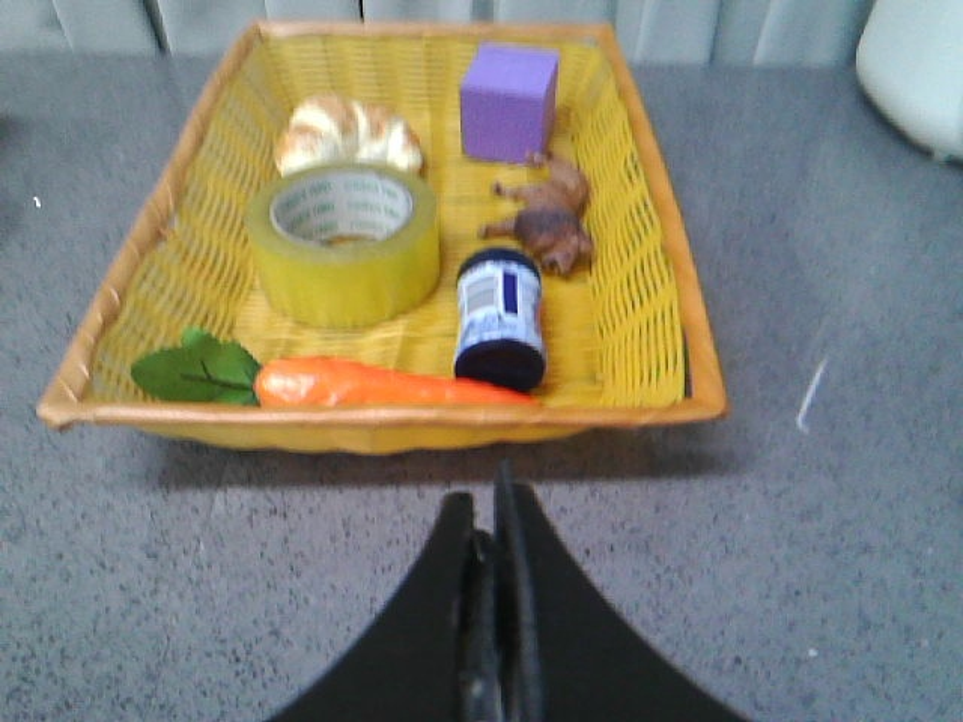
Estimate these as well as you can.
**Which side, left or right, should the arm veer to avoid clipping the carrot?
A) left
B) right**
B)

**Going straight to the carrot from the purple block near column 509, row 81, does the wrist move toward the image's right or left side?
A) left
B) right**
A)

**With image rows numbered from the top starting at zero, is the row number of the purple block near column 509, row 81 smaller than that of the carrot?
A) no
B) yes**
B)

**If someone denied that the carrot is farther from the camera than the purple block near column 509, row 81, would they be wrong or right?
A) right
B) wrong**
A)

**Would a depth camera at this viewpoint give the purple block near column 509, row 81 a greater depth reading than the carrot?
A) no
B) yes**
B)

